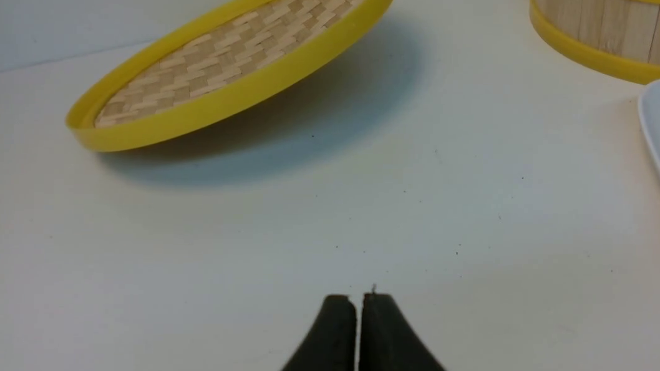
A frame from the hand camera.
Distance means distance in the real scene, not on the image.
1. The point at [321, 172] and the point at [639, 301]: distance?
19.6 cm
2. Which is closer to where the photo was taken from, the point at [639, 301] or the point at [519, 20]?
the point at [639, 301]
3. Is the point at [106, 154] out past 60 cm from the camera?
no
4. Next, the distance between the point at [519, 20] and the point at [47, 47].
44.9 cm
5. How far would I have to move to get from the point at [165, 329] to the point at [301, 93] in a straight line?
22.1 cm
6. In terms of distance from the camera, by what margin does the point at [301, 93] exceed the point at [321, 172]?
7.7 cm
